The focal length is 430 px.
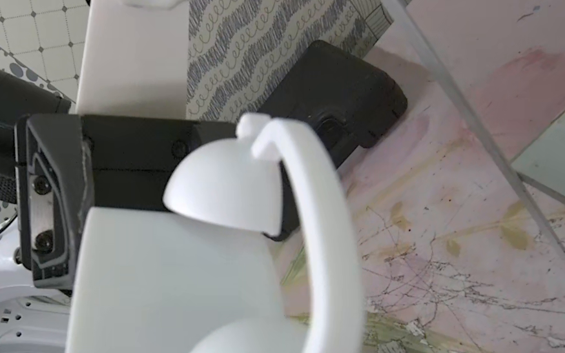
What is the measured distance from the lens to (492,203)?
0.48 metres

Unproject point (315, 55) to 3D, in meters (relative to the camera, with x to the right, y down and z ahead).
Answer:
(0.036, -0.154, 0.677)

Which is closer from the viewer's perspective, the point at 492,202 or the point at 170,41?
the point at 170,41

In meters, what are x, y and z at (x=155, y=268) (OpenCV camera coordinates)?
(-0.027, 0.018, 0.088)

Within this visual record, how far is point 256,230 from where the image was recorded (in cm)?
10.0

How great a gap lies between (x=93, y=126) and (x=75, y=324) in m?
0.11

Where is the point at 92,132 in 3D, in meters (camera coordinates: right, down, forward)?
(-0.075, -0.017, 0.164)

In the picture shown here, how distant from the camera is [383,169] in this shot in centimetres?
58.0

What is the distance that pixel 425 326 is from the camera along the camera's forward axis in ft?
1.47

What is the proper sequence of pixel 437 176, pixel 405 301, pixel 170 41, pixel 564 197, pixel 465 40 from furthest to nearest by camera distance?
pixel 465 40, pixel 437 176, pixel 405 301, pixel 564 197, pixel 170 41

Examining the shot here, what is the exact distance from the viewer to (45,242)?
0.502 ft

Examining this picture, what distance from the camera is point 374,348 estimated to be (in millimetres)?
464

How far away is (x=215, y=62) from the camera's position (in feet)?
2.19

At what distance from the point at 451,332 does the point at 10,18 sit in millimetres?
597

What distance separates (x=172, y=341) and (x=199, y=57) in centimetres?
61.4

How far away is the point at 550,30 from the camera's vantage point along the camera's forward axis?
0.54 meters

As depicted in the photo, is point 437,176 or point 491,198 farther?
point 437,176

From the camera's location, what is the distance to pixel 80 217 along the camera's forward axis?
0.11m

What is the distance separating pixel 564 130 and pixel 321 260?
0.875ft

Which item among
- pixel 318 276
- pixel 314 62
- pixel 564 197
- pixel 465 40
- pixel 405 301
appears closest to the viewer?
pixel 318 276

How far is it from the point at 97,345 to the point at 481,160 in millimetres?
491

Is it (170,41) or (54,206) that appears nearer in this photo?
(54,206)

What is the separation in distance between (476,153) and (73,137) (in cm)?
45.6
